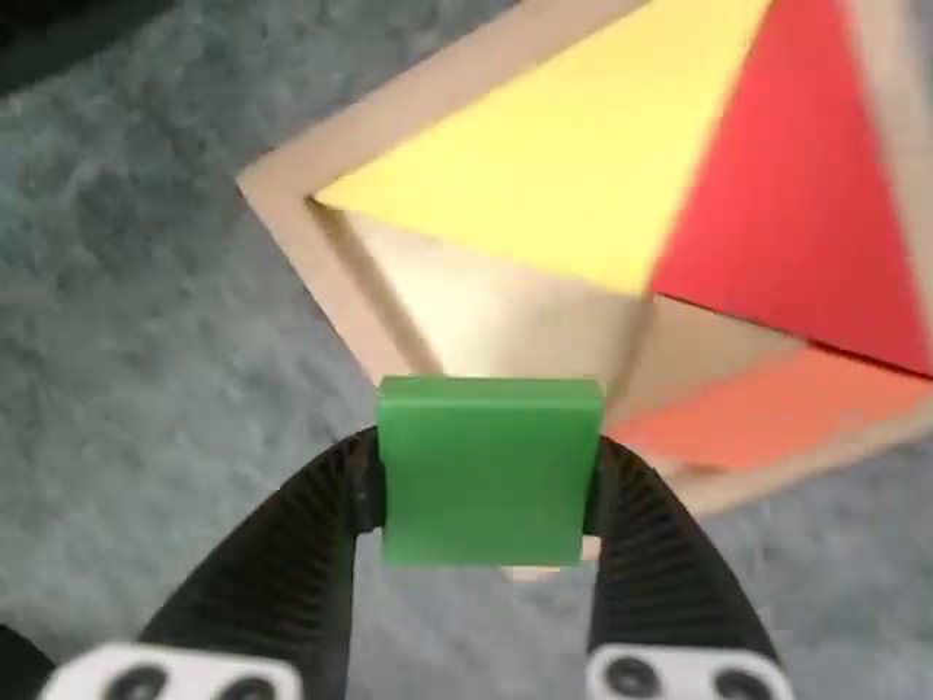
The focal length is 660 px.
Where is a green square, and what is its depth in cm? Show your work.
Pixel: (487, 458)
Opposite edges: (385, 471), (592, 471)
Apparent size = 592 − 385 = 207 px
True size ≈ 3.8 cm
Depth = focal length × true size ÷ apparent size = 660 × 3.8 ÷ 207 = 12.1 cm
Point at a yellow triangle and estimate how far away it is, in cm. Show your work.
Pixel: (561, 174)
Opposite edges: (527, 73), (646, 283)
Apparent size = √((646 − 527)² + (283 − 73)²) = 241 px
True size ≈ 4.8 cm
Depth = focal length × true size ÷ apparent size = 660 × 4.8 ÷ 241 = 13.1 cm
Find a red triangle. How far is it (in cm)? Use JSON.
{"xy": [785, 244], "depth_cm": 13.2}
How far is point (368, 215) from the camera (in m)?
0.135
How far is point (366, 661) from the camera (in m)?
0.201
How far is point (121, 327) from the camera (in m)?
0.156
